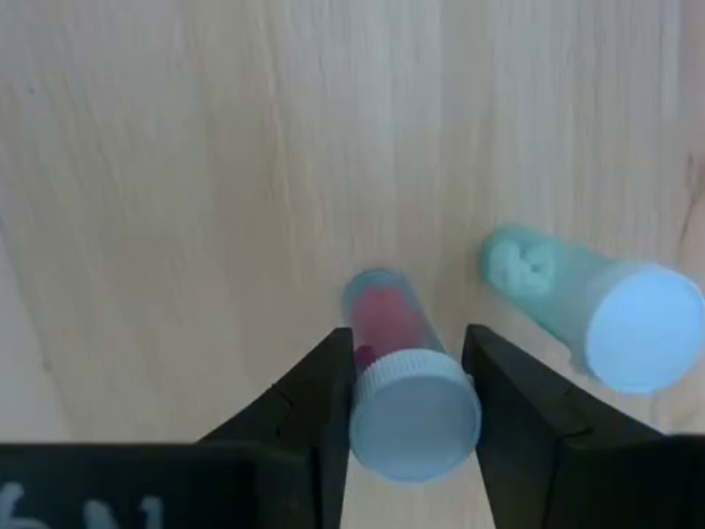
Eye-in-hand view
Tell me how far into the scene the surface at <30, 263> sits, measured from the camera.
13.5 cm or so.

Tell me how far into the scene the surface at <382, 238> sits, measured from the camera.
14.4 cm or so.

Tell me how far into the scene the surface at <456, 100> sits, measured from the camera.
13.6 cm or so.

